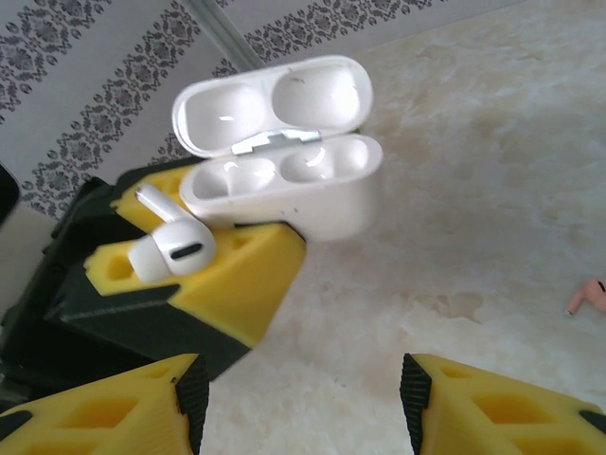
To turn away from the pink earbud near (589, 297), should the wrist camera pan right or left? Left
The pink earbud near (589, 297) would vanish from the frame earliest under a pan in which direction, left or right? Left
